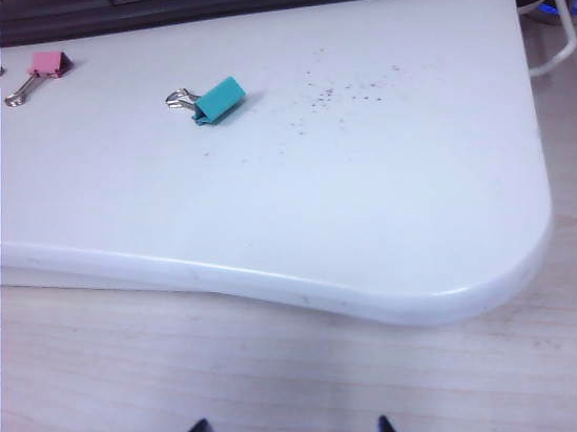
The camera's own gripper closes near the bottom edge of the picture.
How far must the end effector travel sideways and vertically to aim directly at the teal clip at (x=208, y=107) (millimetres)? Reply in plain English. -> Go 61 mm left and 13 mm up.
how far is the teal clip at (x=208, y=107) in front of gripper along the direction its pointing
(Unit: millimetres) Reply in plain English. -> 173 mm from the fingertips.
